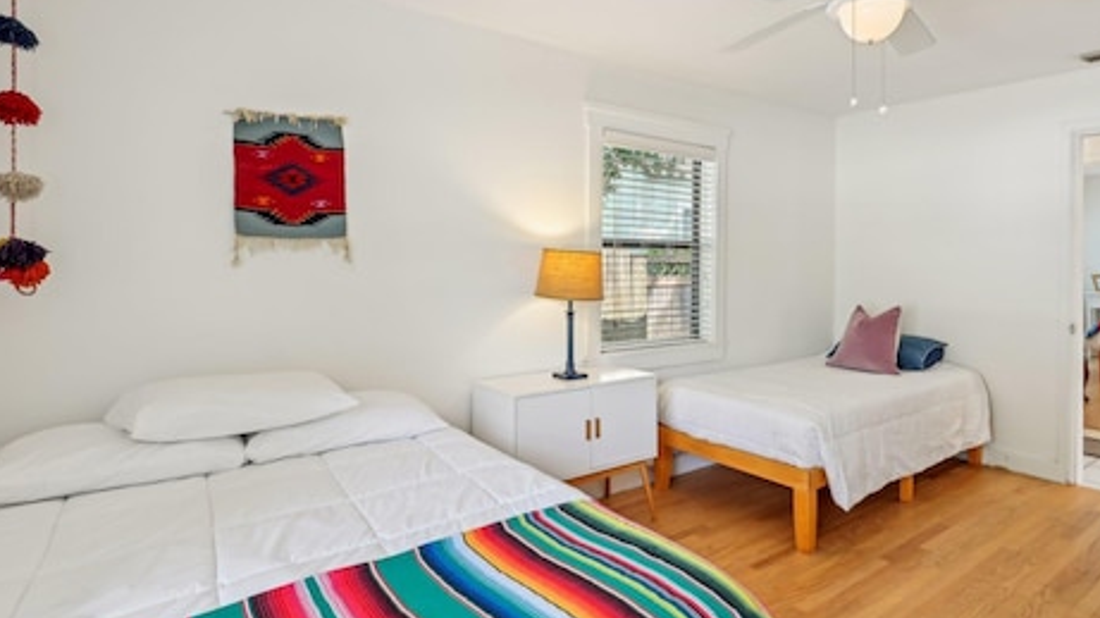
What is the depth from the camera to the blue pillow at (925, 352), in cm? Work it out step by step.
Edges: (897, 352), (946, 352)
Real span across the view ≈ 31.0 cm
Apparent span = 946 − 897 = 49 px
Focal length ≈ 640 px
Distance = focal length × real span ÷ apparent span = 640 × 31.0 ÷ 49 = 404.9 cm
